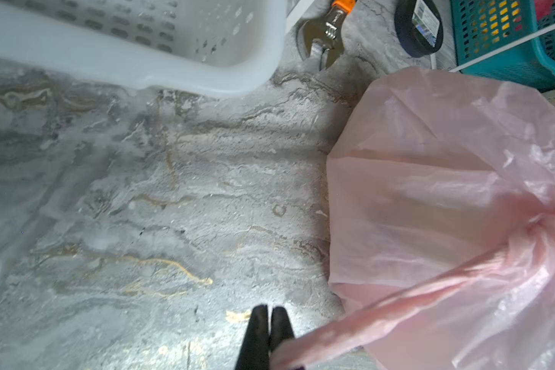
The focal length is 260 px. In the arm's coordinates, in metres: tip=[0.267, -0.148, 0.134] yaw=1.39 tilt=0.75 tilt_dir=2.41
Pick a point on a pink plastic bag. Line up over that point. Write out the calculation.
Pink plastic bag: pixel (457, 140)
Spot straight below the gripper: (200, 268)
Gap right in the image ~ 0.151 m
Gap up in the image ~ 0.087 m
Image right, in the arm's axes = (cos(yaw), sin(yaw)) = (cos(1.39), sin(1.39)) = (0.180, 0.984)
Image up, in the arm's axes = (-sin(yaw), cos(yaw)) = (-0.984, 0.180)
Move = gap right * image right + gap up * image up = 0.151 * (0.180, 0.984) + 0.087 * (-0.984, 0.180) = (-0.058, 0.164) m
New position = tip + move = (0.267, -0.148) + (-0.058, 0.164) = (0.209, 0.016) m
Length of the move = sqrt((-0.058)**2 + 0.164**2) = 0.174 m
Already lined up (within 0.02 m)? 0.174 >= 0.02, so no
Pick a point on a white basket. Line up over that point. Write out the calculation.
White basket: pixel (183, 26)
Spot straight below the gripper: (200, 268)
Gap right in the image ~ -0.023 m
Gap up in the image ~ 0.183 m
Image right, in the arm's axes = (cos(yaw), sin(yaw)) = (cos(1.39), sin(1.39)) = (0.180, 0.984)
Image up, in the arm's axes = (-sin(yaw), cos(yaw)) = (-0.984, 0.180)
Move = gap right * image right + gap up * image up = -0.023 * (0.180, 0.984) + 0.183 * (-0.984, 0.180) = (-0.184, 0.010) m
New position = tip + move = (0.267, -0.148) + (-0.184, 0.010) = (0.083, -0.138) m
Length of the move = sqrt((-0.184)**2 + 0.010**2) = 0.184 m
Already lined up (within 0.02 m)? 0.184 >= 0.02, so no
